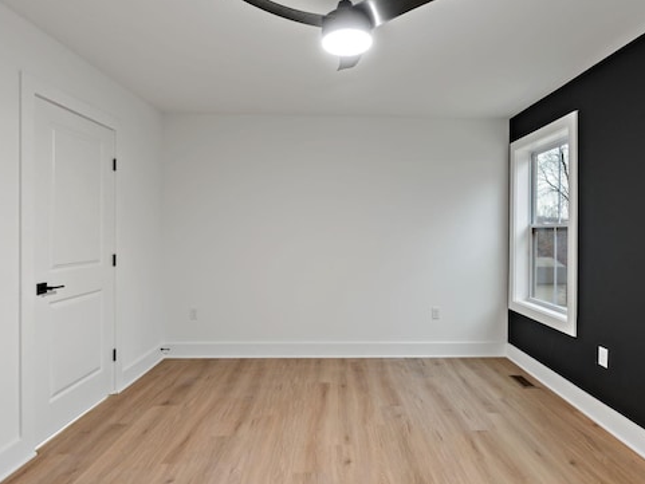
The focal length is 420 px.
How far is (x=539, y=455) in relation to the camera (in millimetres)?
2407

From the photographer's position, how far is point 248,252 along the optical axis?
4.42 m

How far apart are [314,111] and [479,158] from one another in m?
1.79

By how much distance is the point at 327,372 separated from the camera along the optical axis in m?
3.92

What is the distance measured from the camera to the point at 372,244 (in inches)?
173

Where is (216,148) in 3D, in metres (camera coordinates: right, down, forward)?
(-1.09, -0.97, 4.40)

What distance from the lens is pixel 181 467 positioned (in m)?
2.39

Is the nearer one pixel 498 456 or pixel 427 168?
pixel 498 456

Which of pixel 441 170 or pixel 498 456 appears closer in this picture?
pixel 498 456

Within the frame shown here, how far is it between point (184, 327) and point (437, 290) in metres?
2.66

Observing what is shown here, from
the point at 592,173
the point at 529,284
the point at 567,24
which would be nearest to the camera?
the point at 567,24

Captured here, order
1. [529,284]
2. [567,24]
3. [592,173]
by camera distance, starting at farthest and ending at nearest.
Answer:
[529,284]
[592,173]
[567,24]

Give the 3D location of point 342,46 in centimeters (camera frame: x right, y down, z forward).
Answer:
(10, -93, 198)

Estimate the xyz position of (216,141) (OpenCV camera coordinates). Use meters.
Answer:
(-1.09, -1.04, 4.40)

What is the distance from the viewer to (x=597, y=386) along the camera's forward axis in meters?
2.82

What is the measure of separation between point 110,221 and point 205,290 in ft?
4.21

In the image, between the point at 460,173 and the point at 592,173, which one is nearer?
the point at 592,173

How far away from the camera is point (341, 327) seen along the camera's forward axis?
4.41m

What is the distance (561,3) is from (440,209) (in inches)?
96.2

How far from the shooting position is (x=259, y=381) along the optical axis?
3.70 m

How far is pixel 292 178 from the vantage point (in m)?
4.39

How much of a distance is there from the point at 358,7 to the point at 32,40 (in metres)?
1.98

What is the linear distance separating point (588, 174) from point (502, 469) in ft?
6.83
